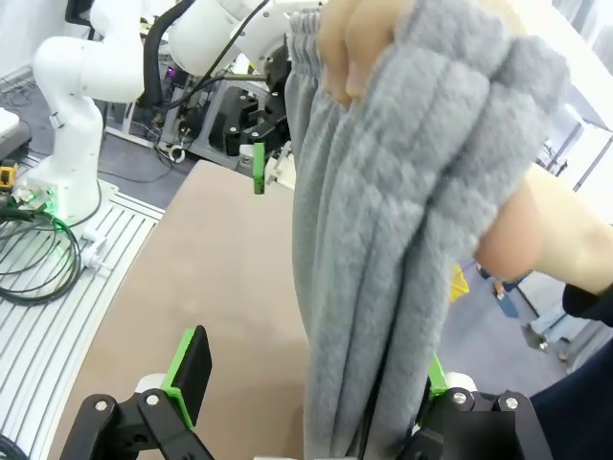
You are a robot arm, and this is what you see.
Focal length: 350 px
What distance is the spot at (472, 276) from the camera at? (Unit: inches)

around 123 in

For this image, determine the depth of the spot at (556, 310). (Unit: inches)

around 104 in

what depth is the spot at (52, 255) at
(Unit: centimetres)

around 59 cm

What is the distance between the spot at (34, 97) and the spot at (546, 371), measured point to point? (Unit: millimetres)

around 5108 mm

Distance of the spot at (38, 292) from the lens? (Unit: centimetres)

around 52 cm

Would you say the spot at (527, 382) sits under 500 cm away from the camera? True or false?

true

